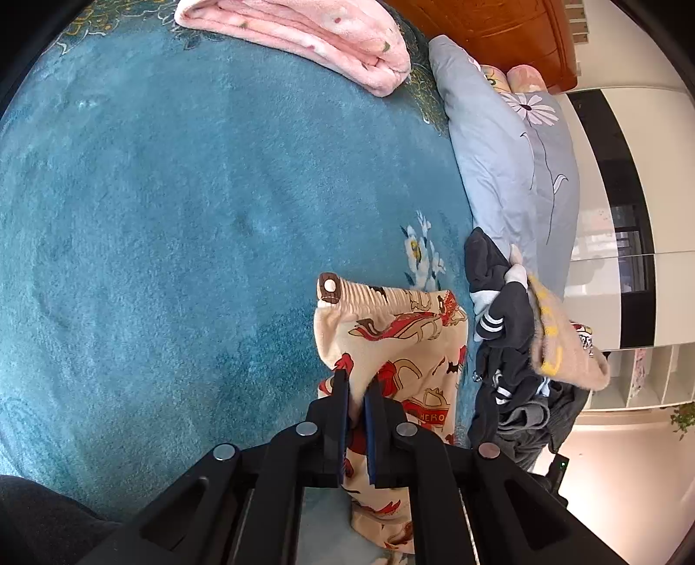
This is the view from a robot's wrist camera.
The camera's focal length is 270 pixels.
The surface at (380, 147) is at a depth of 26.5 centimeters.
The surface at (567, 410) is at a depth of 33.6 centimeters.
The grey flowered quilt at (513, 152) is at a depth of 38.8 centimeters.
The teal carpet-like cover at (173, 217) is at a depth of 12.1 centimeters.
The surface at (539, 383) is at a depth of 33.1 centimeters.
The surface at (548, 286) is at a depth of 80.9 centimeters.
